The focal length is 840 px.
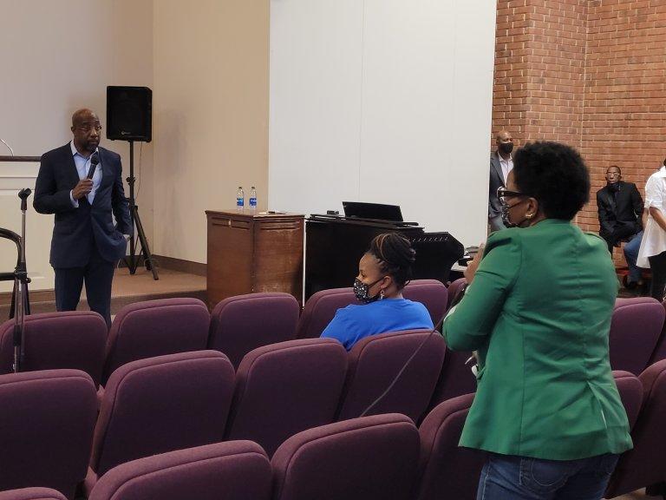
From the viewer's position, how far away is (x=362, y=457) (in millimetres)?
1845

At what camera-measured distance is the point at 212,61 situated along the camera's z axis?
7582 millimetres

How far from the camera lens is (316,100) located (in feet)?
24.0

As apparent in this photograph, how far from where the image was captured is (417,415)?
3.05 metres

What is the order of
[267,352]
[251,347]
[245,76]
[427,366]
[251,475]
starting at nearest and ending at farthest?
[251,475], [267,352], [427,366], [251,347], [245,76]

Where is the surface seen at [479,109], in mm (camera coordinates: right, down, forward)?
(1427, -1360, 8188)

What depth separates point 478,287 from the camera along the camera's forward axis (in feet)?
5.91

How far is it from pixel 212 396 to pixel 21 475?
1.78 feet

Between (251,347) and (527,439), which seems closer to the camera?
(527,439)

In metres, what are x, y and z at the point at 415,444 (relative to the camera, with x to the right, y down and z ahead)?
(0.19, 0.45, 1.95)

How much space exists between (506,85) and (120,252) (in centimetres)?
649

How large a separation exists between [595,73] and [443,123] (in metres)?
3.42

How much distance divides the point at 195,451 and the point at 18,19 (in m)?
7.00

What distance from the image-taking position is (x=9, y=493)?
4.47 ft

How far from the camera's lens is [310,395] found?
262 cm

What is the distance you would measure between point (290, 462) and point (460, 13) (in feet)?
22.9

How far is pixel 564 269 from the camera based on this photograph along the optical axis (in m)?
1.80

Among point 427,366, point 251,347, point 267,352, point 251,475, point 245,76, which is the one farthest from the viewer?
point 245,76

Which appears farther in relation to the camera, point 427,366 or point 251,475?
point 427,366

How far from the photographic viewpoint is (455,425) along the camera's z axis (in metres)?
2.02

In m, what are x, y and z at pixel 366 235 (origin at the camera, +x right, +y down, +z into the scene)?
(0.24, -0.10, 6.10)

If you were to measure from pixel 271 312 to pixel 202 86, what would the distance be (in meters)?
4.66
